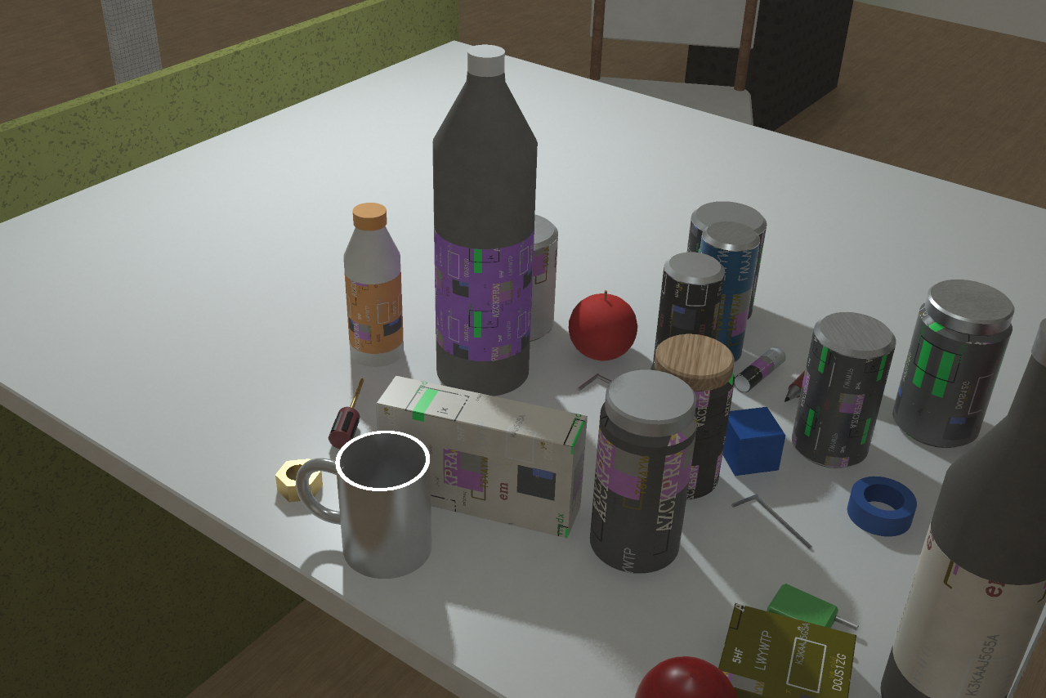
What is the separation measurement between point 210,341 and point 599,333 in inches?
14.93

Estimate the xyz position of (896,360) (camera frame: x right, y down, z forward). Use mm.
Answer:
(367, 12, 1112)

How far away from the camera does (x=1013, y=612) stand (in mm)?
670

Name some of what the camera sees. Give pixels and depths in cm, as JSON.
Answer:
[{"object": "jar", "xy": [953, 363], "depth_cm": 94.7}]

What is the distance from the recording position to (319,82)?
1629 mm

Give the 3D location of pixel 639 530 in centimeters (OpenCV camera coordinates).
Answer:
(8.5, 13.2, 83.1)

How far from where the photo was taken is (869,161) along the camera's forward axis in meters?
1.499

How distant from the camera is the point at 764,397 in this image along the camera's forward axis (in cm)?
105.6

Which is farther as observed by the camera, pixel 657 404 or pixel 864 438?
pixel 864 438

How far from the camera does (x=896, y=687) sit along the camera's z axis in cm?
75.0

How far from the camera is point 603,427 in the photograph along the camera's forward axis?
31.79 inches

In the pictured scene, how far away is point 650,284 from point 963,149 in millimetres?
3001

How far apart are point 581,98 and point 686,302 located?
0.749 m

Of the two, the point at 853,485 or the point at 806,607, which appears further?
the point at 853,485

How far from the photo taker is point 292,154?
57.77 inches

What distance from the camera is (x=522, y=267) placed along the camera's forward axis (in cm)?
98.6

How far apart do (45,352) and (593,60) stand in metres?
2.133

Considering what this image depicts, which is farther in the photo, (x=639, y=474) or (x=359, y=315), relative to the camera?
(x=359, y=315)
